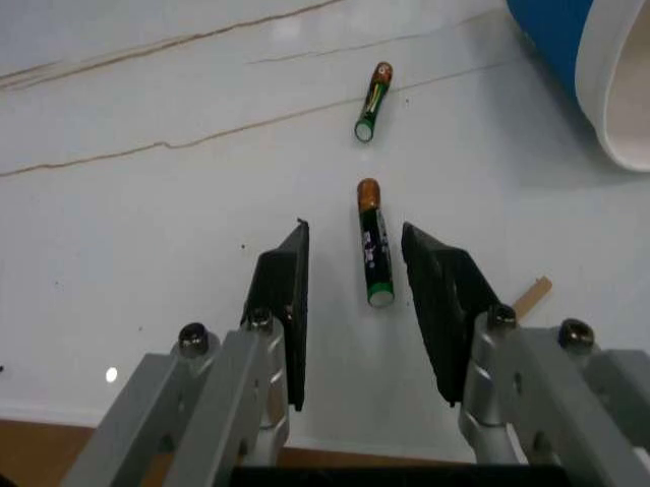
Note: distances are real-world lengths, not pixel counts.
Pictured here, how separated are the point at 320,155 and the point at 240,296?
6.7 centimetres

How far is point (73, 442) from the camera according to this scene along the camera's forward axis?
112mm

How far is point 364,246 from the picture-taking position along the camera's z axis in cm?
12.9

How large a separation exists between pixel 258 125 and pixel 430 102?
0.093m

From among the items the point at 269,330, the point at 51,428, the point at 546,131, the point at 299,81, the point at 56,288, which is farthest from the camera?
the point at 299,81

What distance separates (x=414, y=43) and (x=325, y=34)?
5.9cm

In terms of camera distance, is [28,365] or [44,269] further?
[44,269]

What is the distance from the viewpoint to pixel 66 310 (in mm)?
133

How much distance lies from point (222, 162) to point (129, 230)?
0.162ft

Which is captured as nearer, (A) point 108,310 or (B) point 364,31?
(A) point 108,310

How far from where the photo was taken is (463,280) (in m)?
0.095

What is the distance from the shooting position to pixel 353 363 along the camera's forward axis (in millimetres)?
113

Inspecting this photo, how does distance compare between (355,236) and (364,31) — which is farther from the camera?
(364,31)

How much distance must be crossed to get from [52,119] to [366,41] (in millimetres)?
200

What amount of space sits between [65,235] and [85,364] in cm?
5.9

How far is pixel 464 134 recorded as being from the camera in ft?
0.533

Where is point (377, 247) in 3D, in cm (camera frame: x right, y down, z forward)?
(2.0, 0.1, 12.5)

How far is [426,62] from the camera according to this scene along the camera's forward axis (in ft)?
0.638

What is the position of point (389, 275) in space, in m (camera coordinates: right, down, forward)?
(0.024, 0.009, 0.121)

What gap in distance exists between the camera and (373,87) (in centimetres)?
17.2

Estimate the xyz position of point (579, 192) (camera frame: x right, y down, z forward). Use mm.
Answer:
(108, -16, 140)

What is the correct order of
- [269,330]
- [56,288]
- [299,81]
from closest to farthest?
[269,330] < [56,288] < [299,81]

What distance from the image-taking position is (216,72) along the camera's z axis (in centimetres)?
21.0
